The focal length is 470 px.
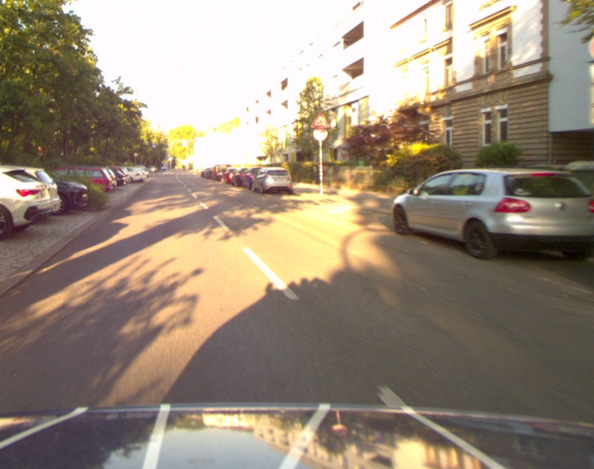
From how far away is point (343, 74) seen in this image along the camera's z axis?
141ft

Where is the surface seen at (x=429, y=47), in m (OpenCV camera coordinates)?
(8.19, -12.36, 33.06)

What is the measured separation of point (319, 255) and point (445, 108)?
25631 mm

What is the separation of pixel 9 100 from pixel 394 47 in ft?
93.8

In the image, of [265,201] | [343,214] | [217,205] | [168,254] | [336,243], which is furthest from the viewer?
[265,201]

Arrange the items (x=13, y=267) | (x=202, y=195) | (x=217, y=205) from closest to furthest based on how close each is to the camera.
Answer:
(x=13, y=267) → (x=217, y=205) → (x=202, y=195)

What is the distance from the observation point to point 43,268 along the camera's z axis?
709cm

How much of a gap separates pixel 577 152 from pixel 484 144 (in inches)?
180

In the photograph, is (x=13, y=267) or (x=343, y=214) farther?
(x=343, y=214)

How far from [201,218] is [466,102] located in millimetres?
20470

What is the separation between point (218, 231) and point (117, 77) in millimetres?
40383

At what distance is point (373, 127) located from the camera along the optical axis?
29.5 metres

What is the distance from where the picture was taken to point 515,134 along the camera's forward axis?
84.6ft

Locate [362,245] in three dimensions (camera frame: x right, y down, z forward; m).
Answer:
(1.16, 0.18, 10.35)

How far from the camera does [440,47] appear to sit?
3169 centimetres

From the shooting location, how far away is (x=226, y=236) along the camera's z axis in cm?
1065

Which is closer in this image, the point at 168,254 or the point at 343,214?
the point at 168,254

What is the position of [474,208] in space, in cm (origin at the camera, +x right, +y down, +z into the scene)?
(272, -49, 886)

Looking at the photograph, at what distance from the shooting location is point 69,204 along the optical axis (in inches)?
512

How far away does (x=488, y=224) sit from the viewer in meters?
8.53

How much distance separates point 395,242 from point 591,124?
3735mm

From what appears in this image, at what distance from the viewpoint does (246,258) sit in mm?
8302

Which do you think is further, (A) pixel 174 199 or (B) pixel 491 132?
(B) pixel 491 132
